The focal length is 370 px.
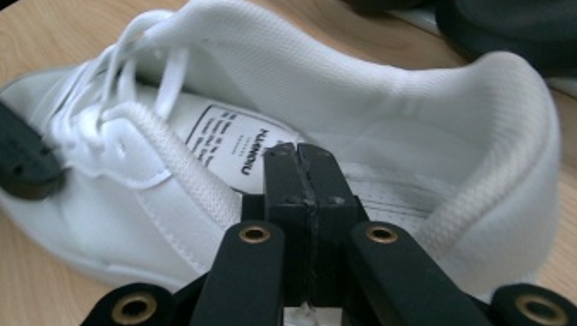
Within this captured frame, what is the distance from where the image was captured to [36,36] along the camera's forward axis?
34.0 cm

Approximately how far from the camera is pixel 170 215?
102 millimetres

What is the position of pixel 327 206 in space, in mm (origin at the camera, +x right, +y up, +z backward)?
(8, -9, -76)

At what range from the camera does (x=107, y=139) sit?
0.368 ft

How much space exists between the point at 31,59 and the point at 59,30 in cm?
3.9

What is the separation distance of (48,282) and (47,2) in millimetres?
325

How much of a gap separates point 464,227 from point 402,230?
1.7 cm

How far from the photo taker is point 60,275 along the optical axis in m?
0.193

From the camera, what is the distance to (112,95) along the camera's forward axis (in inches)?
5.49

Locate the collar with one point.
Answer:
(418, 122)

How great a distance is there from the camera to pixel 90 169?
126 mm

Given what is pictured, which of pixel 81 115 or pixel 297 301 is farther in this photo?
pixel 81 115

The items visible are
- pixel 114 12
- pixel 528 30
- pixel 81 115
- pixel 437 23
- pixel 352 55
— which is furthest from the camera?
pixel 114 12

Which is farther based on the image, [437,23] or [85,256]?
[437,23]

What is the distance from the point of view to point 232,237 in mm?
69

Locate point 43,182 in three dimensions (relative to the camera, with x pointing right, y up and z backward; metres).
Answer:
(-0.091, -0.007, -0.133)

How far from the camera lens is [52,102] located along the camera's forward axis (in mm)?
151

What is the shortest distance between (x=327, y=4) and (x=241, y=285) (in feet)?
0.846
